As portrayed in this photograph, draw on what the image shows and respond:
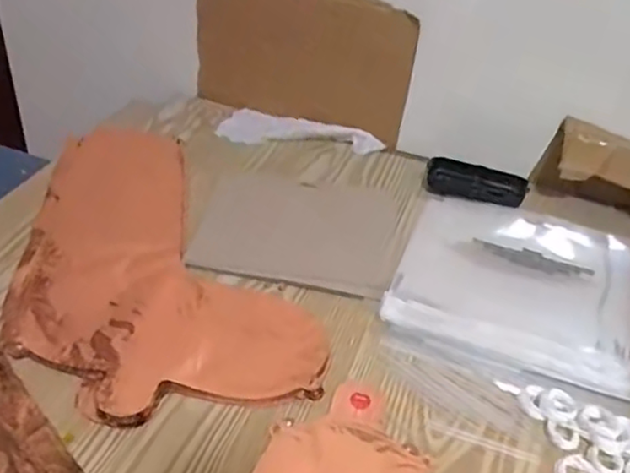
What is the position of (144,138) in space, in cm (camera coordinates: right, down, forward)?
(-21.0, -12.1, 77.8)

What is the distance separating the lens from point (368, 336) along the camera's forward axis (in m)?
0.54

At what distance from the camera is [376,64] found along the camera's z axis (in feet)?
2.58

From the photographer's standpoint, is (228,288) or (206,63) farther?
(206,63)

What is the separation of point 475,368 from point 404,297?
87 millimetres

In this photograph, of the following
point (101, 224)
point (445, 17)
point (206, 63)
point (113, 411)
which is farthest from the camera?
point (206, 63)

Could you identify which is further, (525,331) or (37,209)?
(37,209)

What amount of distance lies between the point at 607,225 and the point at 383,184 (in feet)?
0.81

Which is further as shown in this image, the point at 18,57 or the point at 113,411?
the point at 18,57

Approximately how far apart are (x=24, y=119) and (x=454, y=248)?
85.2 centimetres

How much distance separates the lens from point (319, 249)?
2.138 ft

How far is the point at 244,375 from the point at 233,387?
0.01 m

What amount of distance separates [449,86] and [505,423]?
1.412 ft

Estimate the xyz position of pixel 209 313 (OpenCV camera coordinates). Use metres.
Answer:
(-0.090, 0.066, 0.544)

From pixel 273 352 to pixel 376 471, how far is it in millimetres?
129

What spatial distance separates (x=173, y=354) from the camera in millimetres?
504

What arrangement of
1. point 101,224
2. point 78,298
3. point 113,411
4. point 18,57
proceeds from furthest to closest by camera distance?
point 18,57 → point 101,224 → point 78,298 → point 113,411

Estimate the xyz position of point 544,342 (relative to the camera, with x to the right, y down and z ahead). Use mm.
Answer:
(193, 89, 547)

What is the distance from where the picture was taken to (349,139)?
81.6 centimetres

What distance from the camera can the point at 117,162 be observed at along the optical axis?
72.3 centimetres

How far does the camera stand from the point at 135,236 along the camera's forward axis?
24.23 inches

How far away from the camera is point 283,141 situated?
2.651ft

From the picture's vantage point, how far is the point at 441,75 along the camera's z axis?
768 mm
